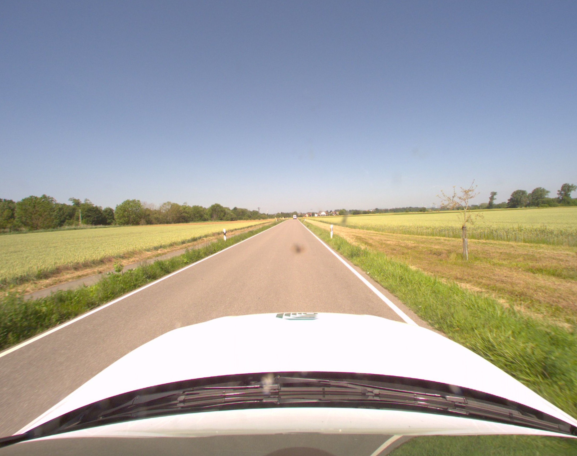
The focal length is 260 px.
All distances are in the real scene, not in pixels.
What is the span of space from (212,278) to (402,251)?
37.9ft

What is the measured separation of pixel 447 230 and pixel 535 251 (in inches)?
335

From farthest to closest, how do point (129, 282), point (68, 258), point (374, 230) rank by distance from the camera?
point (374, 230), point (68, 258), point (129, 282)

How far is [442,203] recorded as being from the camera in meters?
10.7

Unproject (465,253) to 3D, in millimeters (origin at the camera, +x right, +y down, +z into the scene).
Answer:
(7807, 1087, 11251)

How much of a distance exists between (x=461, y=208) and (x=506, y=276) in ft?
13.8

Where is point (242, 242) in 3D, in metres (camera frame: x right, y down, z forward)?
(-3.21, 0.97, 18.01)

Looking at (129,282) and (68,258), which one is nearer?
(129,282)

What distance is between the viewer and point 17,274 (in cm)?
922

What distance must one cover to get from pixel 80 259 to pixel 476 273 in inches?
646

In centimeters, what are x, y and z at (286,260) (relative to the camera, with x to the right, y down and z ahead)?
(-7, 114, 912)

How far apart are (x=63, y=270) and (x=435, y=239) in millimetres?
21583

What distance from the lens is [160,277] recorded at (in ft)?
25.6

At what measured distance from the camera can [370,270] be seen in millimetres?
7051

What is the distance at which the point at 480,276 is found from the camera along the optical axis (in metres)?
8.01

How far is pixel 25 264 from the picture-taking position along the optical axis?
1190cm

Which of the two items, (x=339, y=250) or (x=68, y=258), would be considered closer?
(x=339, y=250)

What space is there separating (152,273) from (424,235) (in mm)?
21488

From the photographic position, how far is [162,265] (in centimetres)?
820

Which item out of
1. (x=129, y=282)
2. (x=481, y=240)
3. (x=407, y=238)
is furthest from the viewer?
(x=407, y=238)

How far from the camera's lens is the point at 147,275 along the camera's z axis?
24.1 feet

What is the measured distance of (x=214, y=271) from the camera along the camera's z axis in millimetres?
7944
